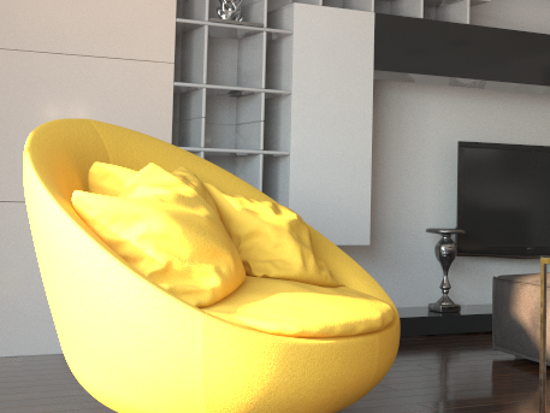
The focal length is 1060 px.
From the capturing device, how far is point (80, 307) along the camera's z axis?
3010 millimetres

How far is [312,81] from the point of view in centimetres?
563

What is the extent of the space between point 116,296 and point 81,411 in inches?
39.7

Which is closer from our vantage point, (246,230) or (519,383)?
(246,230)

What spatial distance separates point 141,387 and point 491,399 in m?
1.55

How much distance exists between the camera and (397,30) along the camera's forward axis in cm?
584

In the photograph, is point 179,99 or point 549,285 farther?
point 179,99

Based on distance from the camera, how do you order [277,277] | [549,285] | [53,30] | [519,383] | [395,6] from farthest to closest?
[395,6] > [53,30] > [549,285] > [519,383] > [277,277]

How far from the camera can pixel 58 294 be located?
122 inches

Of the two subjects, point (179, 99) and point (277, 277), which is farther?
point (179, 99)

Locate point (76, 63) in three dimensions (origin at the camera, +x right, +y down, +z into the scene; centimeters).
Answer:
(-93, -68, 512)

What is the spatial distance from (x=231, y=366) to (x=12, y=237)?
2383 millimetres

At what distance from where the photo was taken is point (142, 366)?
2.95m

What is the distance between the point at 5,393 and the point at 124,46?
1843mm

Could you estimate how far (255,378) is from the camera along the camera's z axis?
2951 millimetres

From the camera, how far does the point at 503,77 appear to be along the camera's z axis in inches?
242

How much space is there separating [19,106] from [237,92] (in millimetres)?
1114

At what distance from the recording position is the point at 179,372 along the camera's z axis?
2920mm

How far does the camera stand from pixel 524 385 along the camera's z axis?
14.0 feet

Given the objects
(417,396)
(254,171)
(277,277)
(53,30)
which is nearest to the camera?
(277,277)

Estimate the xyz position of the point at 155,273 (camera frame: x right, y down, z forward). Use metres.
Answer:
(-0.33, 0.19, 3.10)

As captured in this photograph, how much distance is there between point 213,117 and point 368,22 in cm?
99

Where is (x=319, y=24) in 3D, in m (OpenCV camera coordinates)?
(0.24, -0.97, 5.64)
